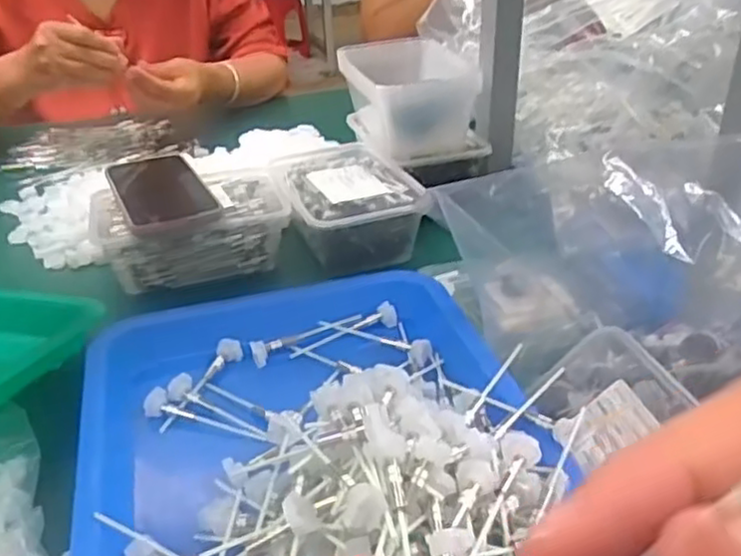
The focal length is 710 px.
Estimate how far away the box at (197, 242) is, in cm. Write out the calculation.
Opposite edges: (93, 244), (290, 217)
Physical size ≈ 18.4 cm
Apparent size = sqrt((290 - 93)^2 + (244 - 217)^2) = 199 px
Depth = focal length * physical size / apparent size = 710 * 18.4 / 199 = 65.6 cm
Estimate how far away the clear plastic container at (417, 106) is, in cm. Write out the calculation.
Opposite edges: (341, 73), (479, 74)
Physical size ≈ 15.0 cm
Apparent size = sqrt((479 - 341)^2 + (74 - 73)^2) = 138 px
Depth = focal length * physical size / apparent size = 710 * 15.0 / 138 = 77.2 cm
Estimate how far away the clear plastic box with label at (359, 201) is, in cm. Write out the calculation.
Opposite edges: (280, 190), (426, 191)
Physical size ≈ 14.4 cm
Apparent size = sqrt((426 - 280)^2 + (191 - 190)^2) = 146 px
Depth = focal length * physical size / apparent size = 710 * 14.4 / 146 = 70.0 cm
